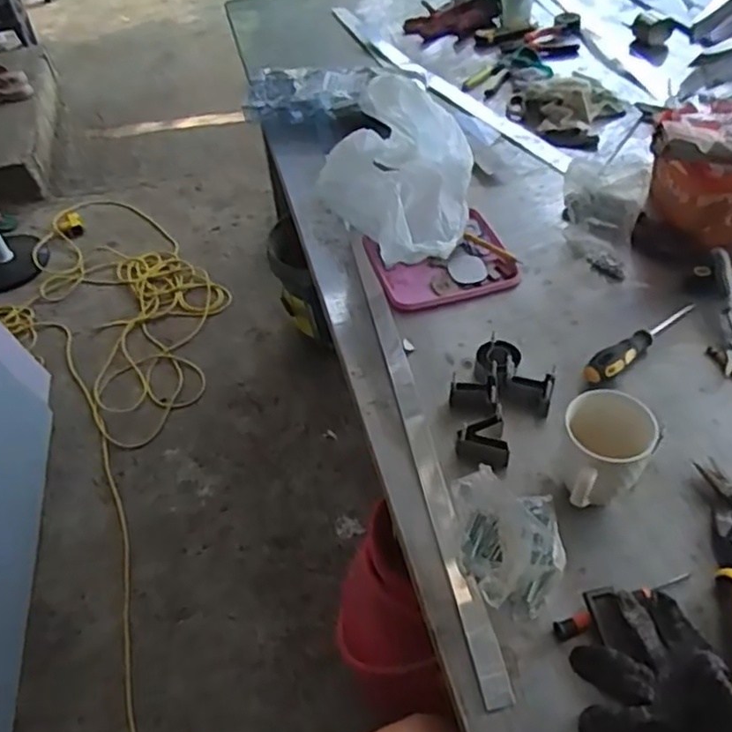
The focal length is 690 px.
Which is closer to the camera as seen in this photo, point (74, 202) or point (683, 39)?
point (683, 39)

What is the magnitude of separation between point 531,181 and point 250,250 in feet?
4.28

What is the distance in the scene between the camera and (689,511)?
71.1 centimetres

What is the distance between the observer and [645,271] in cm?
95.2

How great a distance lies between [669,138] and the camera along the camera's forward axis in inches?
34.72

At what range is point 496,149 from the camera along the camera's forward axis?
1.19 meters

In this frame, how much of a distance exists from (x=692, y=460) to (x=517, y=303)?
11.99 inches

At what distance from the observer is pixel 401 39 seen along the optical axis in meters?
1.54

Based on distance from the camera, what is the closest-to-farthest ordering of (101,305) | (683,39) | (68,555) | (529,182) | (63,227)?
1. (529,182)
2. (683,39)
3. (68,555)
4. (101,305)
5. (63,227)

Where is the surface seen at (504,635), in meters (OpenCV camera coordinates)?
(0.126, 0.245, 0.641)

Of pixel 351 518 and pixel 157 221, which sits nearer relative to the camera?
pixel 351 518

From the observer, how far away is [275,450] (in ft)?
5.65

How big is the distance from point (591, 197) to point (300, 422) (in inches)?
39.30

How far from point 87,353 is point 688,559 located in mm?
1721

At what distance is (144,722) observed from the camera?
131.3 cm

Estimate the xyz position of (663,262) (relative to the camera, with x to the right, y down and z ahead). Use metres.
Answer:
(0.407, -0.143, 0.957)

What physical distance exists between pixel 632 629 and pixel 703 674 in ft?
0.20

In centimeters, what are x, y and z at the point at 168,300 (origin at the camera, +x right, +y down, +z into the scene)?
(-60.4, -20.3, 209.0)

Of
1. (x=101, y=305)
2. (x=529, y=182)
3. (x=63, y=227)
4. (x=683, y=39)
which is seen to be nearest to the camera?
(x=529, y=182)

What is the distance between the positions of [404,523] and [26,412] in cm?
124.6

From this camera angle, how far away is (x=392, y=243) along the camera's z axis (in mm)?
804

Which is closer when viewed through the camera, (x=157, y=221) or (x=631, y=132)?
(x=631, y=132)

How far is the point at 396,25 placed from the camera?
1.66 meters
